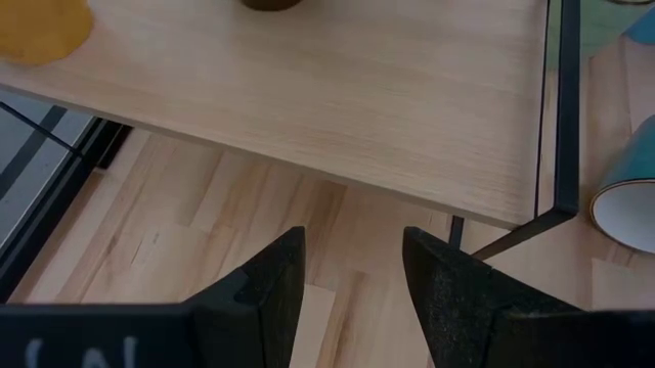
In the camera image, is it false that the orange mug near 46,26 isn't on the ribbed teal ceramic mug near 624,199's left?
Yes.
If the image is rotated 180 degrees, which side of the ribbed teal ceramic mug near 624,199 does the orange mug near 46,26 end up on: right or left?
Right.
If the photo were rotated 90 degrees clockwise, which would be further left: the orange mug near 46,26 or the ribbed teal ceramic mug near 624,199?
The ribbed teal ceramic mug.
